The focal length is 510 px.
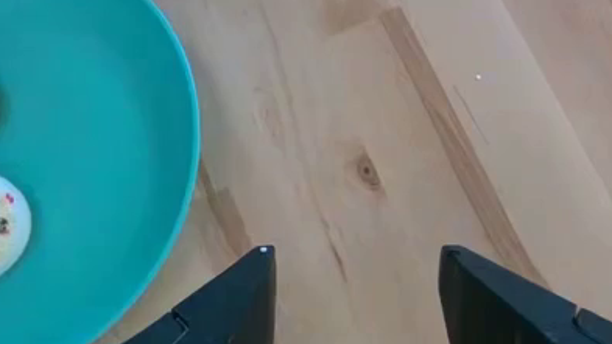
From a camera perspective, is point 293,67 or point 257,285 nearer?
point 257,285

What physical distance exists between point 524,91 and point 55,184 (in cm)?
22.0

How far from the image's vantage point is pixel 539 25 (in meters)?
0.23

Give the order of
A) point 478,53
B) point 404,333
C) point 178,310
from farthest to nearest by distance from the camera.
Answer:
point 478,53, point 404,333, point 178,310

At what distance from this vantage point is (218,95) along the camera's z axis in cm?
24.4

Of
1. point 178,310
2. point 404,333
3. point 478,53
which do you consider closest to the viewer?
point 178,310

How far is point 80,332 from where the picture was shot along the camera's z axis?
206mm

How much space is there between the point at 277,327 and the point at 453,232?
87 millimetres

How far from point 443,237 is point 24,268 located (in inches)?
7.41

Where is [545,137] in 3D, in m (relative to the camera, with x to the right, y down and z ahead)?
(0.107, -0.015, 0.224)

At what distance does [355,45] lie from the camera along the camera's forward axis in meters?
0.24

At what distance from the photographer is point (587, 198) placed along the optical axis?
217mm

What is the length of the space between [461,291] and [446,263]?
1.2 centimetres

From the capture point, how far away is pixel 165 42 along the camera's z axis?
223 millimetres

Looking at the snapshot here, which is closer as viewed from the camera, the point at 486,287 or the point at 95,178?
the point at 486,287

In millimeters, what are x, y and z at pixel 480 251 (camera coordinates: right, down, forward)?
(76, 35, 217)

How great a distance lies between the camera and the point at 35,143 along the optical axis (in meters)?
0.24

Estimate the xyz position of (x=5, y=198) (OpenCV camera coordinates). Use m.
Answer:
(-0.132, 0.012, 0.225)

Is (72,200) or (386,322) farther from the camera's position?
(72,200)

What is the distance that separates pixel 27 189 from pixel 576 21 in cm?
26.7

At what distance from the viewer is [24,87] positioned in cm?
24.9

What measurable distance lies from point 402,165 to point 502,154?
4.4cm

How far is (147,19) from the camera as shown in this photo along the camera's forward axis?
0.23 m
